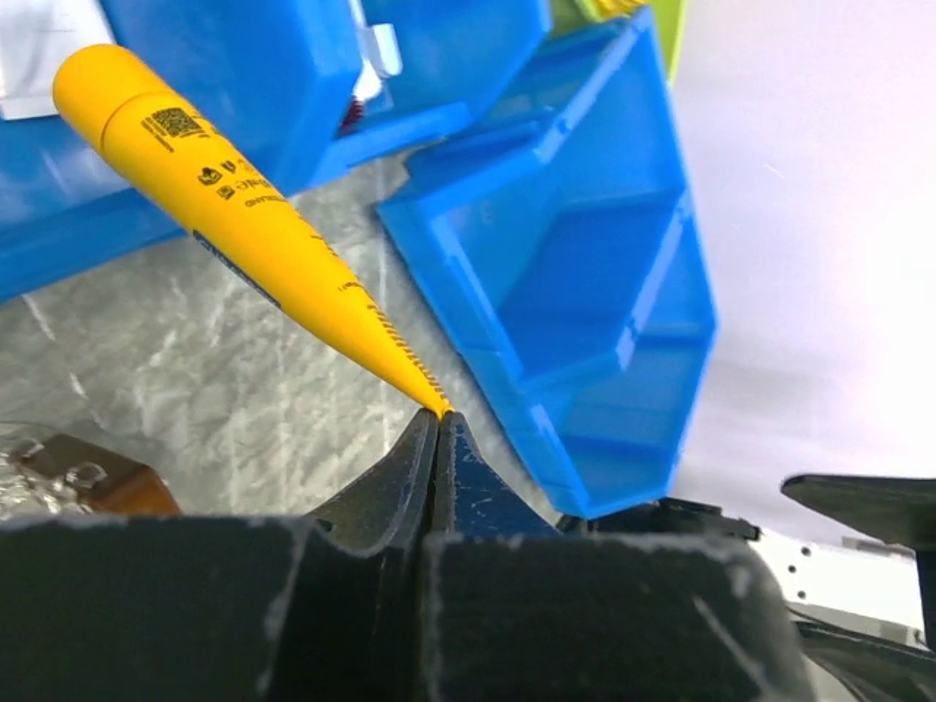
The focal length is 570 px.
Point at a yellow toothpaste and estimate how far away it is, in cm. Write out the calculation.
Position in the image: (138, 123)
Edge pixels: (68, 60), (449, 404)
Apparent size = √((449 - 68)² + (404 - 60)²) = 513 px
Physical size ≈ 12.9 cm
Distance = focal length · physical size / apparent size = 570 · 12.9 / 513 = 14.3 cm
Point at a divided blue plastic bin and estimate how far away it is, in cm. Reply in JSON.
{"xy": [541, 227], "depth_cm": 49.8}
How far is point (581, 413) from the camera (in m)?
0.541
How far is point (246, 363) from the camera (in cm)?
28.5
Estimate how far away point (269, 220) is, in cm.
14.5
